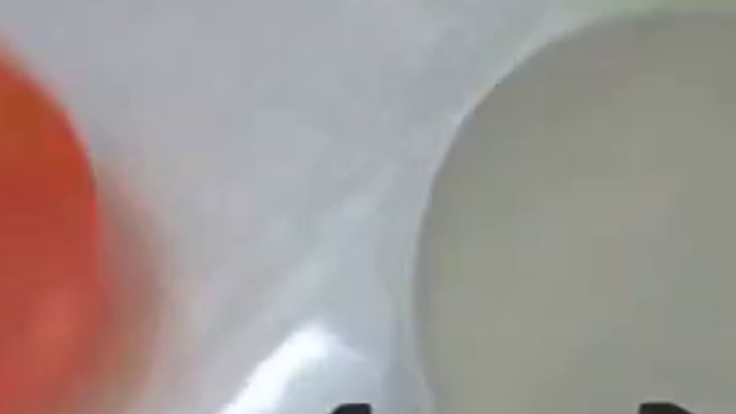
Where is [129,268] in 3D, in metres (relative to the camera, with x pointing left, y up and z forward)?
(0.074, -0.020, 0.271)

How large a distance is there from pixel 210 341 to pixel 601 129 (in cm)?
13.2

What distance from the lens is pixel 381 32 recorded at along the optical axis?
29.6 cm

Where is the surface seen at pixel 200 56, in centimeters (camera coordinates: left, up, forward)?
(5.5, 4.9, 29.4)

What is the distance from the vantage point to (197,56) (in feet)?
0.964

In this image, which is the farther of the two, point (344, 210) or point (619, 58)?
point (344, 210)

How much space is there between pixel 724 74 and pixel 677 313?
7.1 cm

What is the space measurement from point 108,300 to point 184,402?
4.0 centimetres

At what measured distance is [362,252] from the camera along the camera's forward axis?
0.891 ft

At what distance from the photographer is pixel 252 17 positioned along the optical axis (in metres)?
0.298

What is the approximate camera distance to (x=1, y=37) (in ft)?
0.972

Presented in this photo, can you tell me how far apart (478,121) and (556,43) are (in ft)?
0.090

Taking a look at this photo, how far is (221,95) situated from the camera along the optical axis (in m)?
0.289

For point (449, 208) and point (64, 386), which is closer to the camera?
point (449, 208)

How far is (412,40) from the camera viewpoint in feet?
0.969

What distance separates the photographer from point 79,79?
0.291m

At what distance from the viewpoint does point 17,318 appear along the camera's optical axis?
0.241m

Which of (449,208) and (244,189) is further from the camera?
(244,189)

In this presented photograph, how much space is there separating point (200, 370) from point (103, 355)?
3.0 centimetres

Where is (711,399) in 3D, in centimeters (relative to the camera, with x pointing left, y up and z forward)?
(-10.1, -5.7, 23.9)

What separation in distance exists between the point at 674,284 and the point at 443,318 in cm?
8.1
